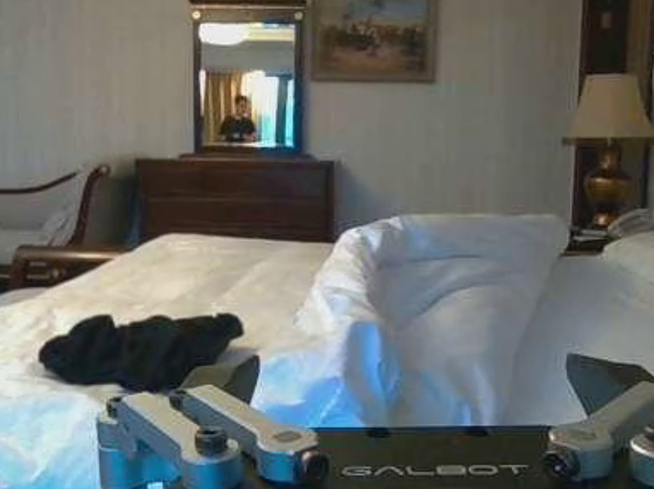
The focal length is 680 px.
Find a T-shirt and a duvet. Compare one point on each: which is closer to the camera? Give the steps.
T-shirt: pixel (141, 347), depth ≈ 106.0 cm
Duvet: pixel (425, 308), depth ≈ 117.0 cm
Comparison: 106.0 < 117.0
Answer: T-shirt
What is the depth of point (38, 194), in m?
4.34
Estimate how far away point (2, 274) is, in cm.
374.1
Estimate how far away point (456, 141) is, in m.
4.39
